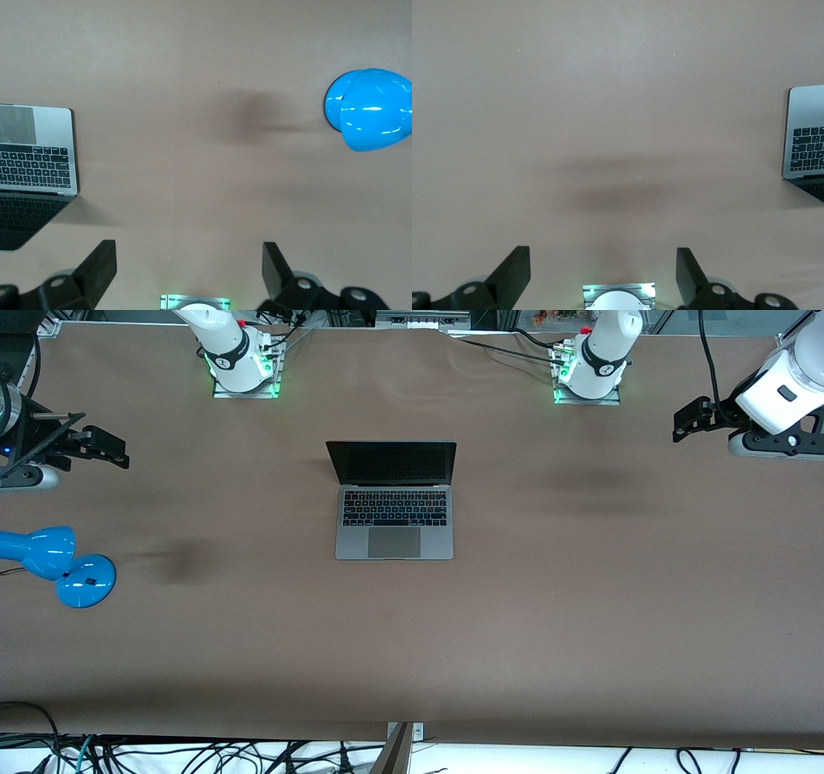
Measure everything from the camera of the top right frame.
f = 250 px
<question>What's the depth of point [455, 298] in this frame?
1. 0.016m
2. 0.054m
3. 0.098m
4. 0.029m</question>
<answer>3</answer>
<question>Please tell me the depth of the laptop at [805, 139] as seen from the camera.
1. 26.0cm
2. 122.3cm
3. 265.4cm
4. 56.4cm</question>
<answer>4</answer>
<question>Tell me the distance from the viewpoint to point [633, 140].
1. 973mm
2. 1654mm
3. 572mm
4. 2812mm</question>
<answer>3</answer>
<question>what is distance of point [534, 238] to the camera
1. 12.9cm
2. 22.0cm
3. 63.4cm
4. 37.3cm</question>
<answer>3</answer>
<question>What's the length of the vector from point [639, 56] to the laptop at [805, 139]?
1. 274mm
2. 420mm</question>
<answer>2</answer>
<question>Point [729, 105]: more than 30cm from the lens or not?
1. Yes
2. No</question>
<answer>1</answer>
